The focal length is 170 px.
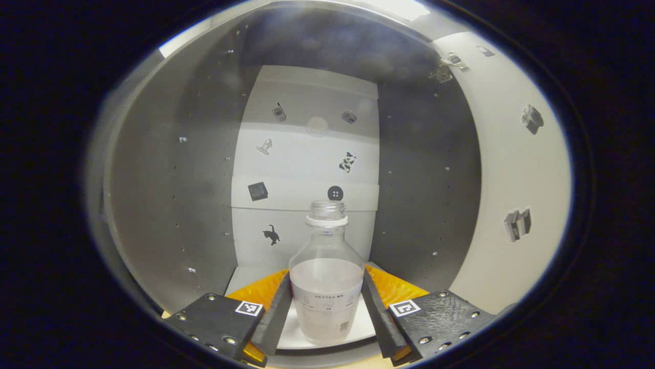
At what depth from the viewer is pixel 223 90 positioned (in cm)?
17.4

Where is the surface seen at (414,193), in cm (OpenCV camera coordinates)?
(17.9, 1.5, 29.7)

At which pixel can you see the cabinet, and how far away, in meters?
(204,153), 0.173 meters

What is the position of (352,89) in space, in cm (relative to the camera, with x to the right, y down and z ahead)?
(7.8, -33.1, 40.8)

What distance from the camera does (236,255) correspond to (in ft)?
1.07

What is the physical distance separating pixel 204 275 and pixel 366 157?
1.480 feet

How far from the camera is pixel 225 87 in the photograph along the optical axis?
0.17 m

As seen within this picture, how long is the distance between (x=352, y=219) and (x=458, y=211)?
0.26m

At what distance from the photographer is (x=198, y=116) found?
0.433 ft

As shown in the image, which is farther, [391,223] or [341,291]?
[391,223]

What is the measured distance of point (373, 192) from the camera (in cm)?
42.1

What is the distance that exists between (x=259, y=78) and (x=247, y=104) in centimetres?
10.7

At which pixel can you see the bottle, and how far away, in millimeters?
(327, 277), 96 millimeters

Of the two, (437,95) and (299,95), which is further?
(299,95)

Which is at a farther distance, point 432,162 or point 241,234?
point 241,234

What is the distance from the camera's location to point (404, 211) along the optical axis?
322mm

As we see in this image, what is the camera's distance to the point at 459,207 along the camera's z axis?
189 millimetres

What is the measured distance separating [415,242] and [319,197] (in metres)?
0.24

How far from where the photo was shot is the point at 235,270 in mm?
302
